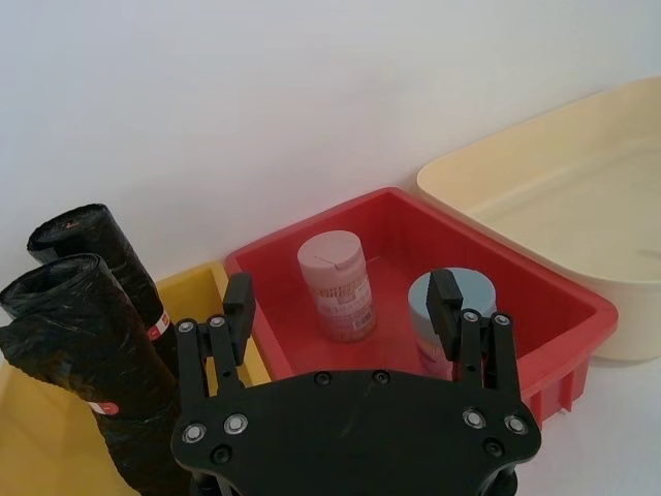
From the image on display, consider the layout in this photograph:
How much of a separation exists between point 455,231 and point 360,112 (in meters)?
0.151

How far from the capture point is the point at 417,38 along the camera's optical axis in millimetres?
375

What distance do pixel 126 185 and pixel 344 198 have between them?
20.0 cm

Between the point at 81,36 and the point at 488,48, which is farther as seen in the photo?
the point at 488,48

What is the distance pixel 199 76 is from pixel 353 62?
0.440ft

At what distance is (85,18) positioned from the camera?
0.915 ft

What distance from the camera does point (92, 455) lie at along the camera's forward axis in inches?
11.80

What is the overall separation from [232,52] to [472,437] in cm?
32.3

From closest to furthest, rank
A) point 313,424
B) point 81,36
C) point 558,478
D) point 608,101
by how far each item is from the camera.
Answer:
point 313,424 < point 558,478 < point 81,36 < point 608,101

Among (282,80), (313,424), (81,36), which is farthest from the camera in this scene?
(282,80)

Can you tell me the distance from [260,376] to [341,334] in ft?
0.349

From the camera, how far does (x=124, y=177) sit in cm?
32.5

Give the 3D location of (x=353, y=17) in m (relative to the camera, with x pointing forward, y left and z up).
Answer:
(0.346, -0.019, 0.192)

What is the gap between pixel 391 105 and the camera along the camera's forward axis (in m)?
0.392

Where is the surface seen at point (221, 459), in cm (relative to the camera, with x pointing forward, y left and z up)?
(10.1, 2.8, -5.4)

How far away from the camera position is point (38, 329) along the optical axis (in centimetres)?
18.1

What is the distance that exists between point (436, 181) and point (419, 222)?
0.259ft

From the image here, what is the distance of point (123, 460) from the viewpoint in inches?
8.80

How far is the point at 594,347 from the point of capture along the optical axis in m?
0.212

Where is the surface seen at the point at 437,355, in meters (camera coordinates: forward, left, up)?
(0.234, -0.061, -0.066)

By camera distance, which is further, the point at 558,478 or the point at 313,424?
the point at 558,478

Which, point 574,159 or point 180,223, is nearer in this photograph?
point 180,223

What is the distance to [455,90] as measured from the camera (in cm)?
41.1
